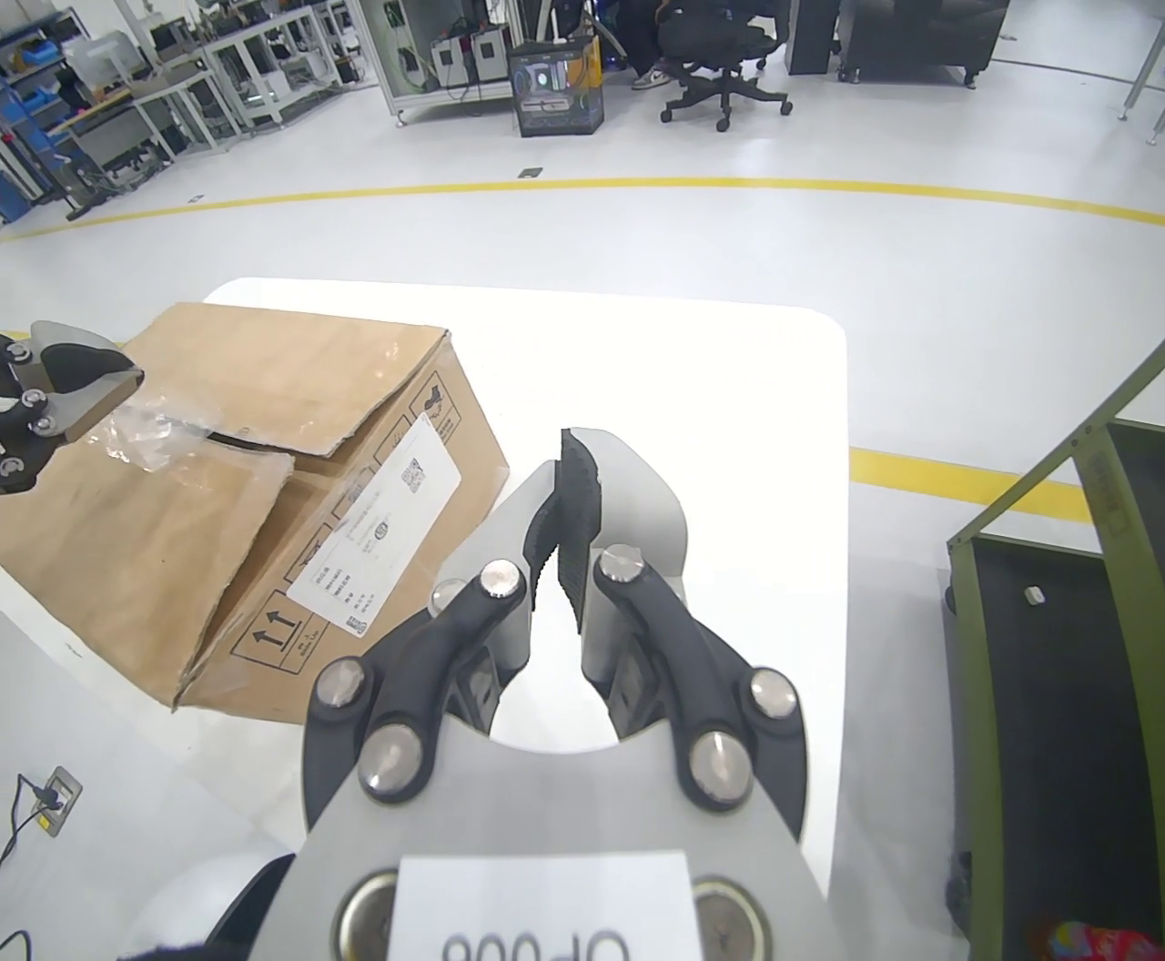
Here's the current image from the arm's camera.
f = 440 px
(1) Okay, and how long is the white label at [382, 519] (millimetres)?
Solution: 129
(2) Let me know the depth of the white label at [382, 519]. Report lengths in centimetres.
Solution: 26.8
